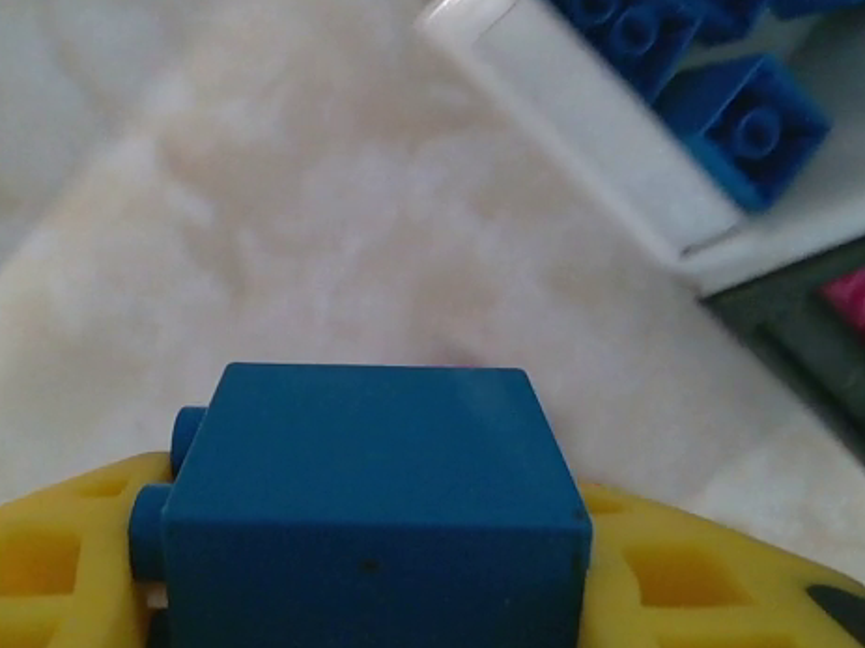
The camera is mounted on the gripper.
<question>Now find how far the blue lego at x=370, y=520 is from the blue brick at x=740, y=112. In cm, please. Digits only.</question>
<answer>19.1</answer>
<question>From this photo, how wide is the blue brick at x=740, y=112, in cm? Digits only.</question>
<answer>4.1</answer>
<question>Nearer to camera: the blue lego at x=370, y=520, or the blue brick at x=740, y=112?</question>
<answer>blue lego</answer>
